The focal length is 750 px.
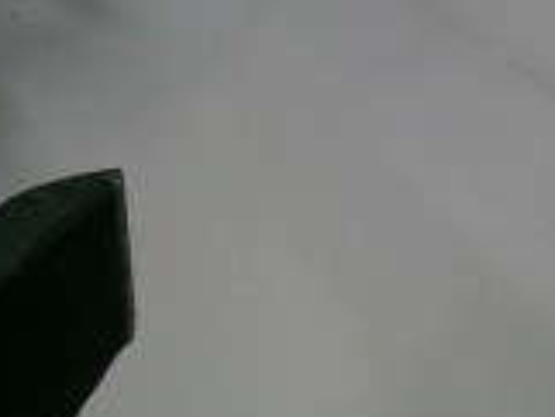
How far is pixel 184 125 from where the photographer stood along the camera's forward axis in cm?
31.6

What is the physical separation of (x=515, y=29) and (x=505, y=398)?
140 millimetres

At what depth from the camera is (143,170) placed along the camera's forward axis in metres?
0.312

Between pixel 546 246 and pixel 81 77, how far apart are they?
227mm

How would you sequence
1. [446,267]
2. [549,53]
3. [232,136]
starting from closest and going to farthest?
[446,267] → [549,53] → [232,136]

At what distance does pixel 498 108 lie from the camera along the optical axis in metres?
0.258

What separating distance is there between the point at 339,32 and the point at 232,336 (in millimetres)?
132

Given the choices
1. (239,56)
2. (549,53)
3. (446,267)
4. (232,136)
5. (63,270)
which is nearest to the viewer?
(63,270)

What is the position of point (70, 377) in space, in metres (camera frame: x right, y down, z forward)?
(-0.021, 0.017, 0.084)

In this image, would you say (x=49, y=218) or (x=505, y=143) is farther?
(x=505, y=143)

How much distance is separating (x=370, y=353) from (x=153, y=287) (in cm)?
8.7

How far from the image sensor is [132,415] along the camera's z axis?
0.844 ft

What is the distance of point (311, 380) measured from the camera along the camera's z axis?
0.237 metres

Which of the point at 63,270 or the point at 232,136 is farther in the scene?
the point at 232,136

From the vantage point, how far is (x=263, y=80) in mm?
312

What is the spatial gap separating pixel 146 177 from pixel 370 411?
13.6 centimetres

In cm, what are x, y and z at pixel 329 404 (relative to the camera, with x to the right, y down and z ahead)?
(1.6, 5.8, 23.1)

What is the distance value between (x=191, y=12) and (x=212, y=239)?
12.6 centimetres

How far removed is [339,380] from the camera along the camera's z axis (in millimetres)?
233

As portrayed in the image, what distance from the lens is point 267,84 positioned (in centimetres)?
31.0

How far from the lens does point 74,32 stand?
0.376 metres

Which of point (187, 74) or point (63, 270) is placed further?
point (187, 74)

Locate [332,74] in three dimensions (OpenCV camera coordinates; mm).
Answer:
(22, -54, 299)
